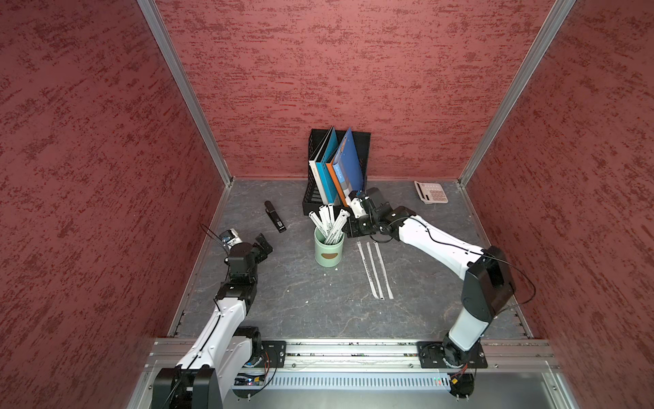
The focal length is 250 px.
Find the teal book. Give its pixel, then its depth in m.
(322, 168), 0.879 m
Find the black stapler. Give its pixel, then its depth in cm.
(270, 210), 106.5 cm
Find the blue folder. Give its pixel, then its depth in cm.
(349, 170), 101.8 cm
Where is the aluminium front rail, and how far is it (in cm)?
(326, 357), 76.6 cm
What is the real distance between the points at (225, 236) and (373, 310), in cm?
54.3
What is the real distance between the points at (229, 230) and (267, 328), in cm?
34.6
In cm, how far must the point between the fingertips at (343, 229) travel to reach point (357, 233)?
10.3
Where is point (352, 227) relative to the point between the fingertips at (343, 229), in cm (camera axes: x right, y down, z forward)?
2.5, -1.6, -10.4
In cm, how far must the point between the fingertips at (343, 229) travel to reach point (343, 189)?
16.6
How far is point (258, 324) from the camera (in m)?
0.815
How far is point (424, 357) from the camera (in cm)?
74.7
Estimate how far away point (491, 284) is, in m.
0.464
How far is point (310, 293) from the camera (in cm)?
87.6
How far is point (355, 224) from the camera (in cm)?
76.4
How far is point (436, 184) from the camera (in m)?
1.210
